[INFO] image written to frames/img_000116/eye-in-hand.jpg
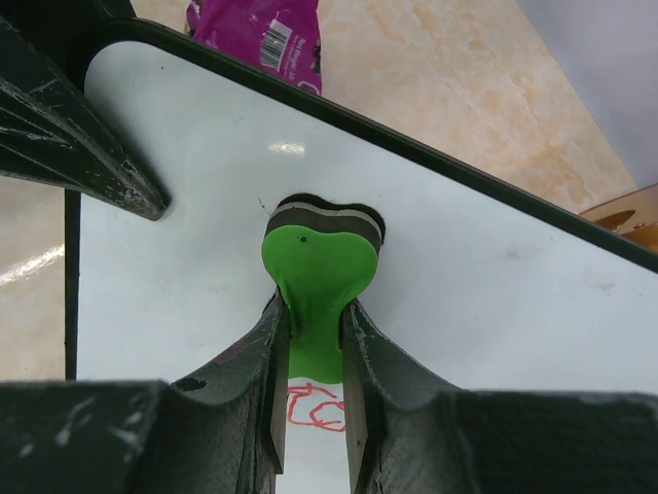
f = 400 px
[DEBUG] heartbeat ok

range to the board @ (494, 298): 15.2 cm
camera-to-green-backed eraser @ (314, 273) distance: 12.7 cm
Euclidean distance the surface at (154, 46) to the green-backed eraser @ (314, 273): 8.0 cm
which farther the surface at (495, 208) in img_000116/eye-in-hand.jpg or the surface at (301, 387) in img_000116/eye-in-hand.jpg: the surface at (301, 387) in img_000116/eye-in-hand.jpg
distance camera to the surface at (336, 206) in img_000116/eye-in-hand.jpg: 13.6 cm
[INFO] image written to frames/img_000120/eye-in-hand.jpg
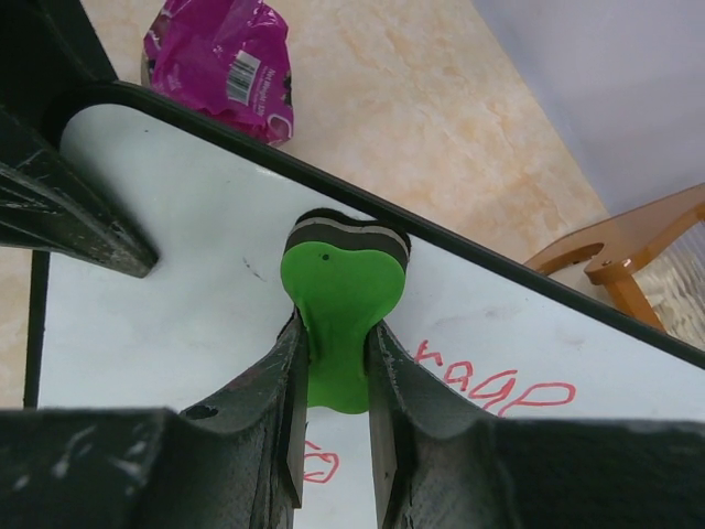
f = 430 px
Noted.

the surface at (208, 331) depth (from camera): 16.4 cm
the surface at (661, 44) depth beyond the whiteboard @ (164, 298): 24.9 cm
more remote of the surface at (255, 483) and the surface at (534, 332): the surface at (534, 332)
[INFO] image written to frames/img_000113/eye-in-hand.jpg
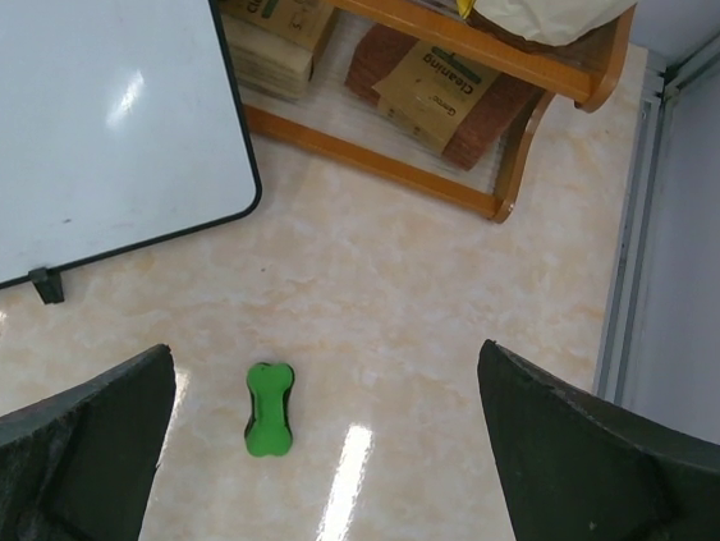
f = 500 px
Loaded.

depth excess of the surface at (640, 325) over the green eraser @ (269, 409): 11.0 cm
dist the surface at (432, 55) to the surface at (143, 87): 24.5 cm
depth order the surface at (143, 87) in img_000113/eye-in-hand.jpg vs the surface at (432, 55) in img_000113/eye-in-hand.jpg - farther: the surface at (432, 55) in img_000113/eye-in-hand.jpg
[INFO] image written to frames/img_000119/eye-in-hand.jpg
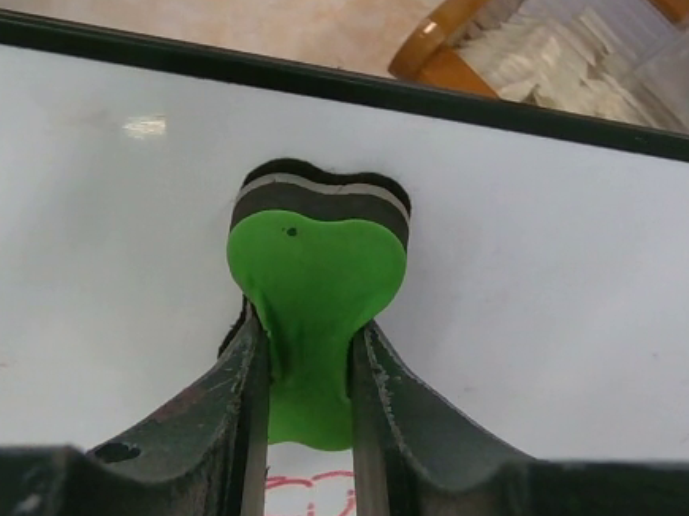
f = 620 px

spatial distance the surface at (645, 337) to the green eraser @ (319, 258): 10.6 cm
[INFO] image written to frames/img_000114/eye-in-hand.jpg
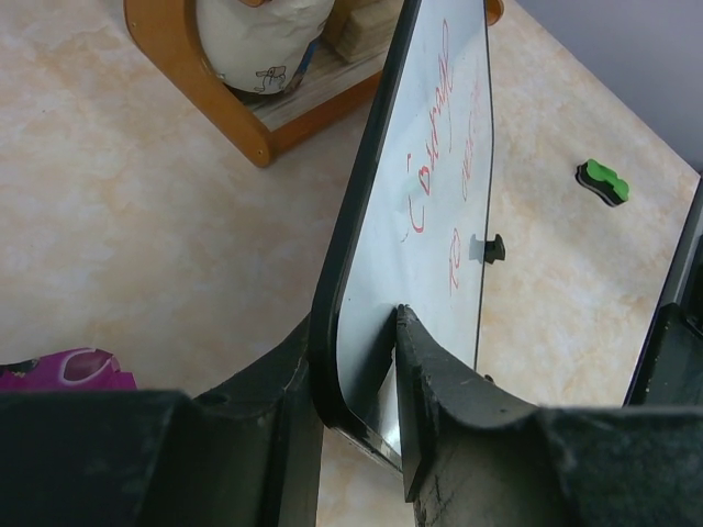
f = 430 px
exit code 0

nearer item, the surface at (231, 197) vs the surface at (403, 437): the surface at (403, 437)
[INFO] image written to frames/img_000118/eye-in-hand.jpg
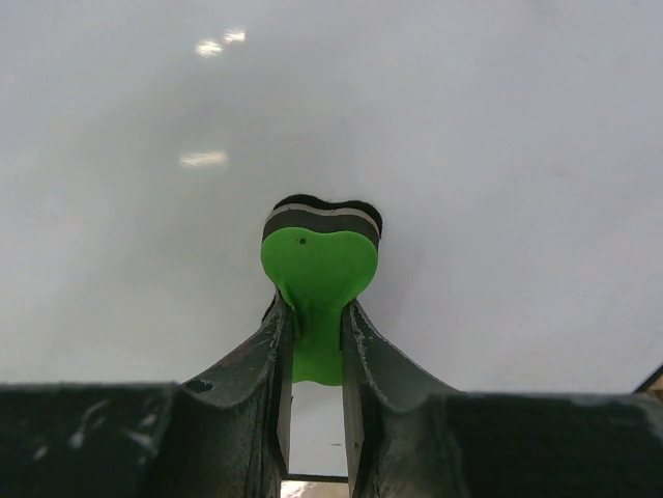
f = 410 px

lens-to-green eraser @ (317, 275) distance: 12.6 cm
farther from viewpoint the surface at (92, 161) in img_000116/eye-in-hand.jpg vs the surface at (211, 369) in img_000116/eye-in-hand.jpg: the surface at (92, 161) in img_000116/eye-in-hand.jpg
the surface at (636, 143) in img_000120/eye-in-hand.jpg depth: 46.7 cm
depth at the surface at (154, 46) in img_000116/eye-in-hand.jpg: 11.4 cm
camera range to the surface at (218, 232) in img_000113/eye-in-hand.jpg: 45.1 cm
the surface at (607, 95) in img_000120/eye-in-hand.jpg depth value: 46.5 cm
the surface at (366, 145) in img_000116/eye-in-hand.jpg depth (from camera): 12.3 cm
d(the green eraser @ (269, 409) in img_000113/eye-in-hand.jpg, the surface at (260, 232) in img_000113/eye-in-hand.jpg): 16.0 cm
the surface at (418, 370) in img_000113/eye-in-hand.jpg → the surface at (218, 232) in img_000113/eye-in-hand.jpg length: 22.0 cm
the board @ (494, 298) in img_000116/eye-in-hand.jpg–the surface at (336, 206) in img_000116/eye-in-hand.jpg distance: 7.0 cm
